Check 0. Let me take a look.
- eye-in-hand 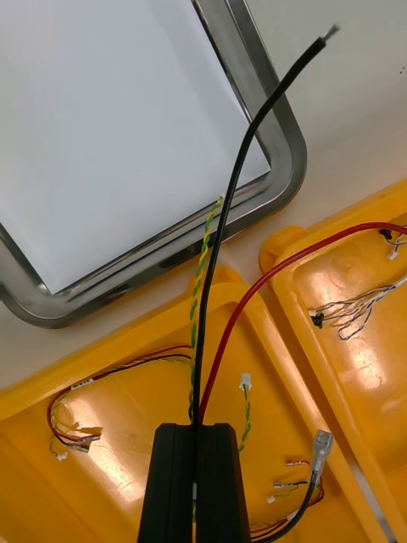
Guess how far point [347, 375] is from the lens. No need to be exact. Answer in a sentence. Point [347, 375] sits about 33cm away.
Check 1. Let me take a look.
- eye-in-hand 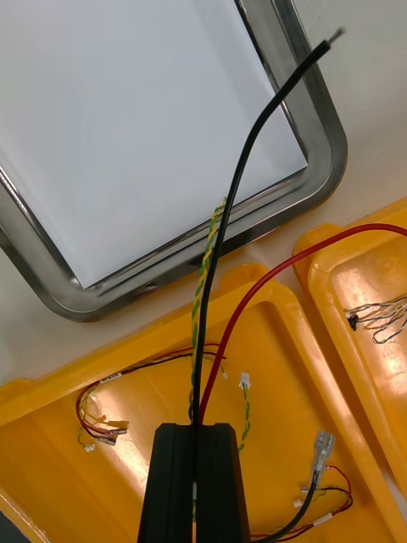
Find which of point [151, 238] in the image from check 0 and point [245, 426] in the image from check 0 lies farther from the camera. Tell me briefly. Point [245, 426] in the image from check 0, by depth.
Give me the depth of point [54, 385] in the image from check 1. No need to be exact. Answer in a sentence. I'd estimate 25cm.
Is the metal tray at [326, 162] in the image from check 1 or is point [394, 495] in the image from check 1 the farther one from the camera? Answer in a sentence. Point [394, 495] in the image from check 1 is further away.
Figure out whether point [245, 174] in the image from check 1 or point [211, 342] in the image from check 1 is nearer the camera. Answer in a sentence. That would be point [245, 174] in the image from check 1.
